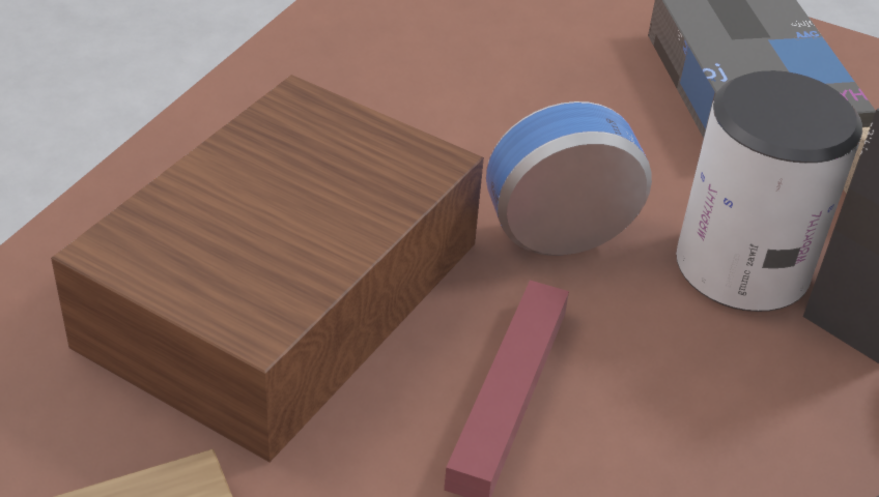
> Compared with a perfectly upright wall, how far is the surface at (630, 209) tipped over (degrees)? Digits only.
0
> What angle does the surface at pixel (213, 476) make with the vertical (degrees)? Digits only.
90
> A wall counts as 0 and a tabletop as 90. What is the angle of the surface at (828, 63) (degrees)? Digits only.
90
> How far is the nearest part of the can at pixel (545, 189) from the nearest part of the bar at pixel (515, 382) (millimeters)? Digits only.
29
